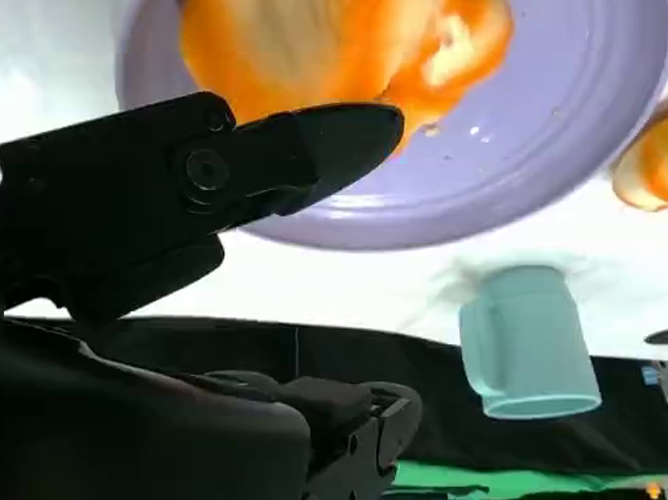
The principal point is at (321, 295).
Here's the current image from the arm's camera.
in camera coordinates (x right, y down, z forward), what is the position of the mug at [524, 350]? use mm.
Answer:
[135, 37, 344]
